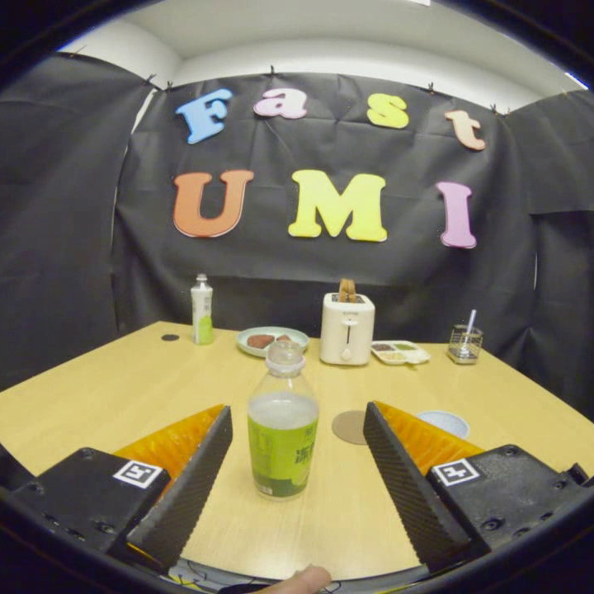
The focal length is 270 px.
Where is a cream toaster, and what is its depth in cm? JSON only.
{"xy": [346, 341], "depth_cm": 60.1}
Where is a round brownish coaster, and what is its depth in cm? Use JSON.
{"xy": [349, 419], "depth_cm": 37.0}
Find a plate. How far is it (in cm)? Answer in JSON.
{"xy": [242, 345], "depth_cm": 65.2}
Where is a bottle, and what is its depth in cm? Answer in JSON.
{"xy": [283, 407], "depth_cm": 17.3}
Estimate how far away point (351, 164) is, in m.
0.832
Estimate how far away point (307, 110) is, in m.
0.801
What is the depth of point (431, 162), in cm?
78.8
